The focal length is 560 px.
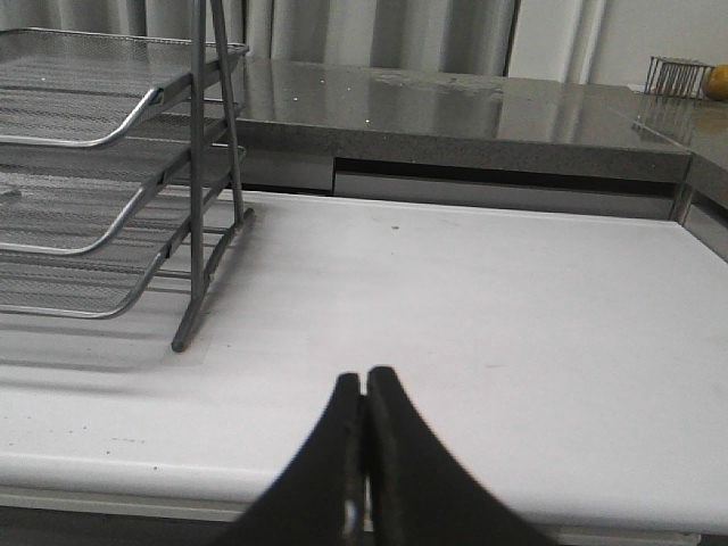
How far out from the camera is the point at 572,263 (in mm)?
616

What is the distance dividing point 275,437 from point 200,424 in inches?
1.95

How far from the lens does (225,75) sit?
0.507m

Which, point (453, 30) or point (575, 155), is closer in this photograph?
point (575, 155)

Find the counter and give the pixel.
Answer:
[455,115]

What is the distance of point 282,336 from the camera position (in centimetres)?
45.5

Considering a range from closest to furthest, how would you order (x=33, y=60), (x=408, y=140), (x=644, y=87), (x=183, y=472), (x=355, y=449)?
(x=355, y=449)
(x=183, y=472)
(x=33, y=60)
(x=408, y=140)
(x=644, y=87)

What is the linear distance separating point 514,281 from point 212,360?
1.019 feet

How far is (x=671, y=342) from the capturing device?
48.7cm

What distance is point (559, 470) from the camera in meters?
0.349

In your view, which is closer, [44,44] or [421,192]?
[44,44]

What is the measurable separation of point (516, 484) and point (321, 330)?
0.195m

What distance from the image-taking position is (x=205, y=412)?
14.64 inches

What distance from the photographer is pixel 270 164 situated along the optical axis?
2.410 ft

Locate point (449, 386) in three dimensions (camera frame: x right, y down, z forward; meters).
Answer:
(0.066, 0.093, 0.412)

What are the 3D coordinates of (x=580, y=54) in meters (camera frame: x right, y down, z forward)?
(0.462, -0.432, 1.186)

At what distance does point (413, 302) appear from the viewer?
0.518m

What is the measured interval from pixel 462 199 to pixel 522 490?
0.469 m
